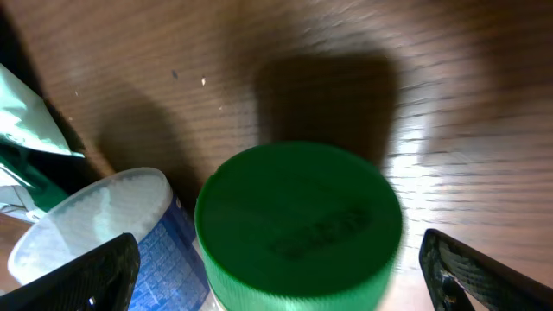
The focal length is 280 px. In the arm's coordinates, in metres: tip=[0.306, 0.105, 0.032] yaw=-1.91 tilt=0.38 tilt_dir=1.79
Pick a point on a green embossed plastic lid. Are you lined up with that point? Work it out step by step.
Green embossed plastic lid: pixel (298, 211)
Going straight down, the gripper lands at: (305, 175)
Gap right in the image ≈ 0.007 m (measured parallel to the ground, though from here the point appears left of the landing spot)
Gap up in the image ≈ 0.022 m (measured parallel to the ground, though from here the point appears below the landing spot)
Image right, in the arm's axes = (cos(yaw), sin(yaw)) = (cos(-1.91), sin(-1.91)) = (-0.333, -0.943)
Image up, in the arm's axes = (-sin(yaw), cos(yaw)) = (0.943, -0.333)
Move = gap right × image right + gap up × image up = 0.007 × (-0.333, -0.943) + 0.022 × (0.943, -0.333) = (0.018, -0.014) m
New position = tip + move = (0.306, 0.105) + (0.018, -0.014) = (0.324, 0.091) m
Length of the move = √(0.018² + (-0.014)²) = 0.023 m
Lined up (within 0.02 m)? 0.023 ≥ 0.02, so no
